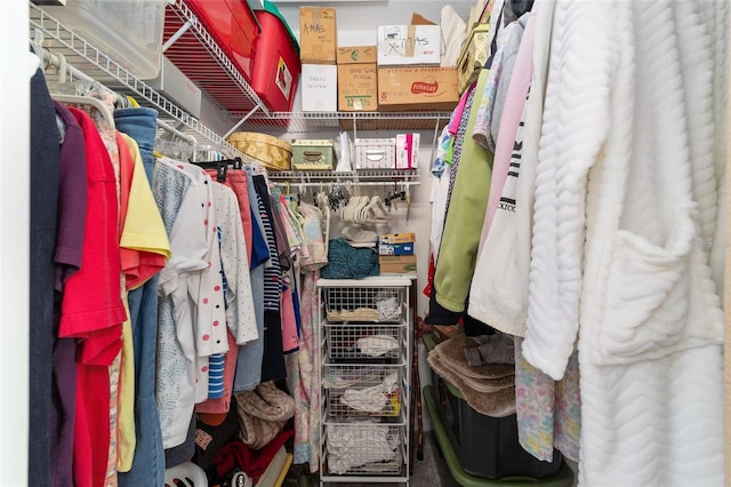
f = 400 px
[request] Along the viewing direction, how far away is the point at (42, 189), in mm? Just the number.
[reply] 553
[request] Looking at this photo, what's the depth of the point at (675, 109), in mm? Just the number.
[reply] 557
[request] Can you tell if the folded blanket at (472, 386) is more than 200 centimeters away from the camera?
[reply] no
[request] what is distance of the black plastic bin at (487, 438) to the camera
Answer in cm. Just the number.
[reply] 115.7
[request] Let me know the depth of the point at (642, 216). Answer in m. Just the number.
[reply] 0.565
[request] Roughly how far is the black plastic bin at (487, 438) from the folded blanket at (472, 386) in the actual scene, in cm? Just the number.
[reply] 18.4
